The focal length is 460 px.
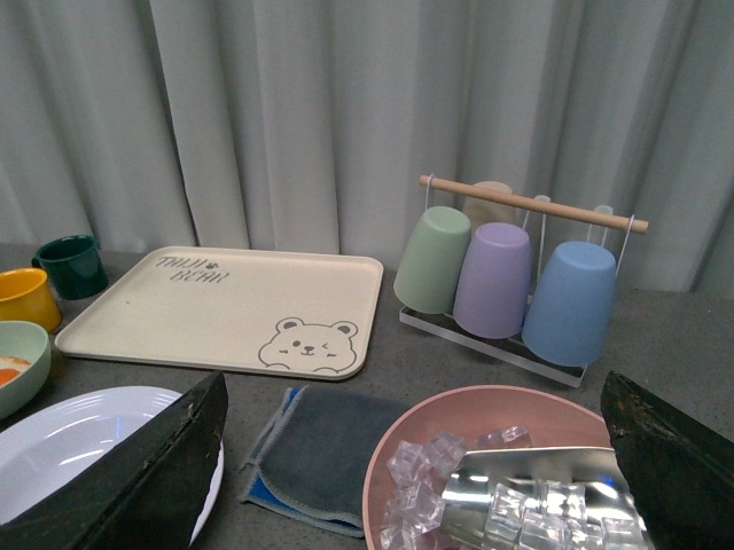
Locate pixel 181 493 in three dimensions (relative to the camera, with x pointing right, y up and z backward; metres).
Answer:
(-0.033, -0.038, -0.080)

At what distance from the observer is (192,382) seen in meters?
0.51

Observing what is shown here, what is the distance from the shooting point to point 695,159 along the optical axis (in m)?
0.59

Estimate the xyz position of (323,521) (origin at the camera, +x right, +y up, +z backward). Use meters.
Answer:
(-0.034, -0.191, -0.359)

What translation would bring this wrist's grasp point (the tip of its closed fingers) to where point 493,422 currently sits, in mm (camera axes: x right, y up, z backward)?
(93, -91, -264)

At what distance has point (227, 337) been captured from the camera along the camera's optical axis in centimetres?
56.9

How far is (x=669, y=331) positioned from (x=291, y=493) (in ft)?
1.66

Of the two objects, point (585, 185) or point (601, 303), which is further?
point (585, 185)

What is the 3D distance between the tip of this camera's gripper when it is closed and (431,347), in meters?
0.46

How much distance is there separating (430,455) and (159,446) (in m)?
0.28

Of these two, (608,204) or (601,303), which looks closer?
(601,303)

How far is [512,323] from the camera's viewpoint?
1.562 feet

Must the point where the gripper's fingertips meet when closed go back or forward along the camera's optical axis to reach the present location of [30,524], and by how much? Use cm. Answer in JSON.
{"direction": "back", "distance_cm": 4.1}

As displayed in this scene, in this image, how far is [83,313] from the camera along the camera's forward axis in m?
0.60

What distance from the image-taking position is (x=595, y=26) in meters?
0.55

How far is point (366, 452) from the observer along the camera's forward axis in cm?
40.2

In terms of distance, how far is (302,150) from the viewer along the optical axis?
628 mm

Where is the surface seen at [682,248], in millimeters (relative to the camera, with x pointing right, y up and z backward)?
(450, 47, -646)

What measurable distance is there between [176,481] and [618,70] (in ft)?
2.13

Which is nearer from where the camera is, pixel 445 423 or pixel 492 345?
pixel 445 423

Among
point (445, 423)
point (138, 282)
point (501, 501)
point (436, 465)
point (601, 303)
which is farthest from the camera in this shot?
point (138, 282)

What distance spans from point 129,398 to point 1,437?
0.10 meters

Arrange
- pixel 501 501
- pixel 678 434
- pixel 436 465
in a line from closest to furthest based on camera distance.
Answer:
pixel 678 434 → pixel 501 501 → pixel 436 465

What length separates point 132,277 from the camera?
690 mm

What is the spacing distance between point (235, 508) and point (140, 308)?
1.167 feet

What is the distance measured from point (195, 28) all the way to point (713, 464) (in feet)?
2.14

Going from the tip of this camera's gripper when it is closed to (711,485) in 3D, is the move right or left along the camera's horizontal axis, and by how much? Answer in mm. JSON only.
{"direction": "right", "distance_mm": 47}
